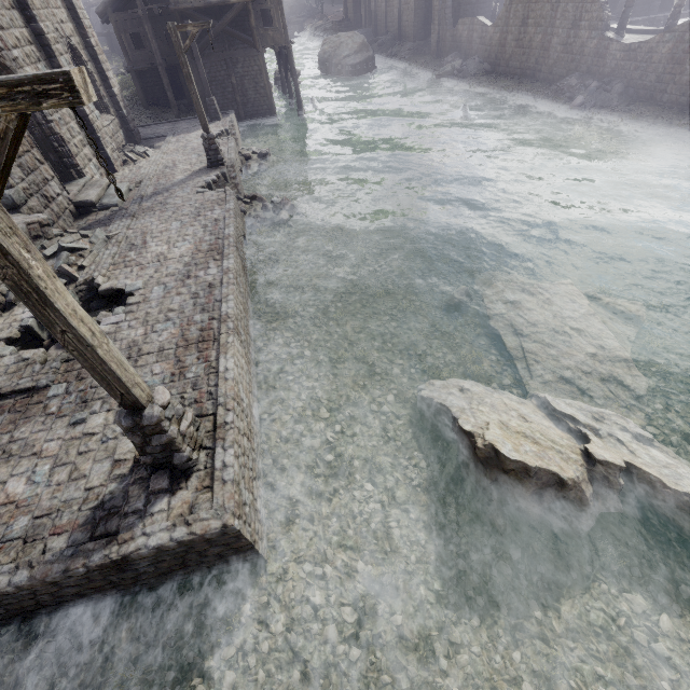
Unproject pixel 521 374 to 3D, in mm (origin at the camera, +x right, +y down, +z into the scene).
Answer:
(4295, 722, 8406)

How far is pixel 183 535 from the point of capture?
455 cm

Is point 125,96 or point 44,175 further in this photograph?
point 125,96

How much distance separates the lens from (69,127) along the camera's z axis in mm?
13969

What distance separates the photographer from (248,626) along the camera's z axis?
5.20 meters

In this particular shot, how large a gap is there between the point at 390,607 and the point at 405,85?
130 ft

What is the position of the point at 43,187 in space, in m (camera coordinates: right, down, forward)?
(-10.06, -5.27, 11.52)

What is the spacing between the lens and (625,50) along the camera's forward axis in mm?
20297

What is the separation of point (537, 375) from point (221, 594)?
7.80 metres

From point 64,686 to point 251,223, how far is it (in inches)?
541

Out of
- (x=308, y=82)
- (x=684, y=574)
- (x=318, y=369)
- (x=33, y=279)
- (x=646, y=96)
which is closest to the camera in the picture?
(x=33, y=279)

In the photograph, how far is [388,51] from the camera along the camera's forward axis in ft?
139

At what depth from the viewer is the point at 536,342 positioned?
888 centimetres

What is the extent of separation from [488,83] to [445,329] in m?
30.0

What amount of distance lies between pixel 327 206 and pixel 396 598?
15117 mm

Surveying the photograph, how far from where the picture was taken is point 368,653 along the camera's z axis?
4.99 meters

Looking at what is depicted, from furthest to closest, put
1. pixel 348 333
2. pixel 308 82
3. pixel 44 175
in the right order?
1. pixel 308 82
2. pixel 44 175
3. pixel 348 333

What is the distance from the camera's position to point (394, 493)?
6605 millimetres

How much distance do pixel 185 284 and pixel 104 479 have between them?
524 centimetres

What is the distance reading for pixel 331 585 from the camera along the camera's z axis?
18.1 feet

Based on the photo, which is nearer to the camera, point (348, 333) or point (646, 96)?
point (348, 333)

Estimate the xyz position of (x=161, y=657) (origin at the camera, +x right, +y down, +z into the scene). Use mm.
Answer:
(-2627, 4460, 4930)

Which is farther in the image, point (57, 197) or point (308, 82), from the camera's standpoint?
point (308, 82)
